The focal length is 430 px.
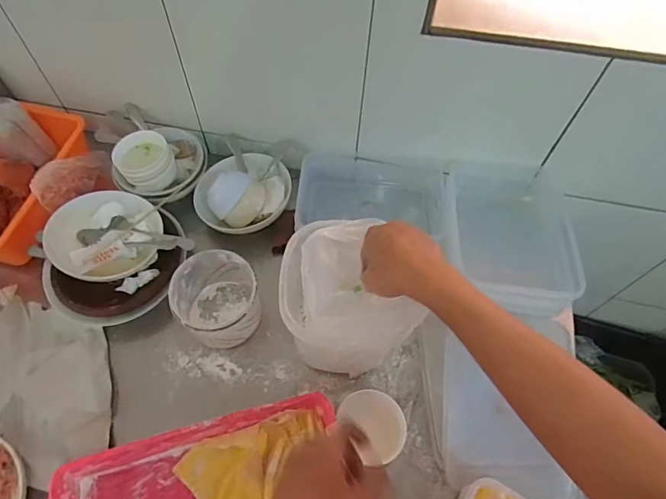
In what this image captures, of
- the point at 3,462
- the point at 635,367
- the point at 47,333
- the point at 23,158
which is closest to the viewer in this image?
the point at 3,462

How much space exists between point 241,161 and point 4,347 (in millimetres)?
481

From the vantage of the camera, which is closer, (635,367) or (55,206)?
(55,206)

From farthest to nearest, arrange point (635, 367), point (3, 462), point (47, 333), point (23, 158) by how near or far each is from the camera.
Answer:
point (635, 367)
point (23, 158)
point (47, 333)
point (3, 462)

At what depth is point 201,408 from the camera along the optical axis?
60.4 cm

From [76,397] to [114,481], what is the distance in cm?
13.2

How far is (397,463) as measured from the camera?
0.584 meters

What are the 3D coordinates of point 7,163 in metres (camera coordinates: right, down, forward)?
(-0.577, -0.152, 0.714)

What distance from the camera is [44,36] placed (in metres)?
0.707

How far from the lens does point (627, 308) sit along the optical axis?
1191mm

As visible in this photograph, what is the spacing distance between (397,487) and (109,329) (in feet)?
1.593

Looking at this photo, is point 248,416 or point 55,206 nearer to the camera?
point 248,416

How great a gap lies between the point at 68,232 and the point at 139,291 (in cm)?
15.6

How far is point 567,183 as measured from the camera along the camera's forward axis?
0.967 meters

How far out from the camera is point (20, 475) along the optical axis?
515mm

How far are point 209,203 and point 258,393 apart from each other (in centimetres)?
32.2

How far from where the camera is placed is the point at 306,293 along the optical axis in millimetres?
499

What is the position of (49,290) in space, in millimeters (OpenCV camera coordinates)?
(-438, 63, 627)

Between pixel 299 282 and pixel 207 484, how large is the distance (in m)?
0.301

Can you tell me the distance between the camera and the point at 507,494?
519mm

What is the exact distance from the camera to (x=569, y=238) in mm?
639

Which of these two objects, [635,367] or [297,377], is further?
[635,367]

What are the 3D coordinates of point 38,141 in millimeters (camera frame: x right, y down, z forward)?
(-542, -198, 745)
